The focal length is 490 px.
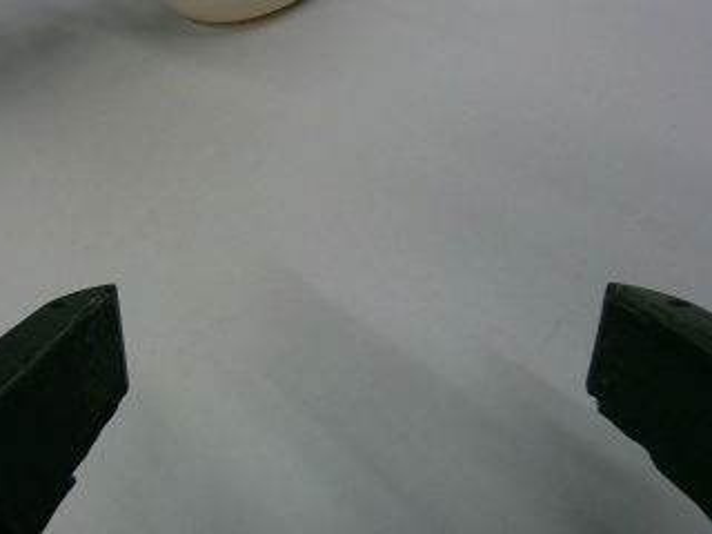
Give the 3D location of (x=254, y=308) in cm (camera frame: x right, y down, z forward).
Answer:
(-3.1, 1.3, 14.6)

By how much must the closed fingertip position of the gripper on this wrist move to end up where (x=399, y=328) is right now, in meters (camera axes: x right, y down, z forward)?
(0.014, 0.011, 0.024)

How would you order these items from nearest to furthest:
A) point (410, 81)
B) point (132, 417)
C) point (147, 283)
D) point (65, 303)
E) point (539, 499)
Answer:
point (65, 303) < point (539, 499) < point (132, 417) < point (147, 283) < point (410, 81)

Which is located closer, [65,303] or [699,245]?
[65,303]

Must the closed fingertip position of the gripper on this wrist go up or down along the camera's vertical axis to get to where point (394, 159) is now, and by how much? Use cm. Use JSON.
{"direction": "up", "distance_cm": 4.4}

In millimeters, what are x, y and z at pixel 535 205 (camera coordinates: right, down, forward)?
(54, -19, 152)

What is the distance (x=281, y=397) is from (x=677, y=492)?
0.092 meters

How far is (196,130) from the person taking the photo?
194 mm

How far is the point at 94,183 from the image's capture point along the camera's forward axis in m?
0.187

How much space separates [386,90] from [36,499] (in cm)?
17.1

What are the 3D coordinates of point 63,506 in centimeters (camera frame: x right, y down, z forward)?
(-7.8, 6.4, 12.2)

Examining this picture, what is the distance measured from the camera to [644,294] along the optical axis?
3.26 inches

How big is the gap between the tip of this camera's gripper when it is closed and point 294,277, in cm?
4.2

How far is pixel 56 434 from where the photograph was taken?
0.215 ft

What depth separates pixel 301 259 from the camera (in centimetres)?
15.4

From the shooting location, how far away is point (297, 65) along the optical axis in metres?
0.205

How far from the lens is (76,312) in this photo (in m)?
0.074

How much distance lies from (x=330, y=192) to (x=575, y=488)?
0.109m

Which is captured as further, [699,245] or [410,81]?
[410,81]

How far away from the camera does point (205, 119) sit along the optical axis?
19.7 centimetres

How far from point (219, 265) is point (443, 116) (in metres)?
0.096

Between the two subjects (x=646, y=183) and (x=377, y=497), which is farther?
(x=646, y=183)

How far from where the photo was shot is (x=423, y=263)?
14.7cm

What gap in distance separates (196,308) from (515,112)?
127mm

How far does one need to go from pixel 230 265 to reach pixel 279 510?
75mm

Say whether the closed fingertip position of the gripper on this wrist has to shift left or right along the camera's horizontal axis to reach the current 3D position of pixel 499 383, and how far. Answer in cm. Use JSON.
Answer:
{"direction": "right", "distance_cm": 3.8}

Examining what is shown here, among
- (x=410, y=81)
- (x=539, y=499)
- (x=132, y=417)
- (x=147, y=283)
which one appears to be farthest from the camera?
(x=410, y=81)
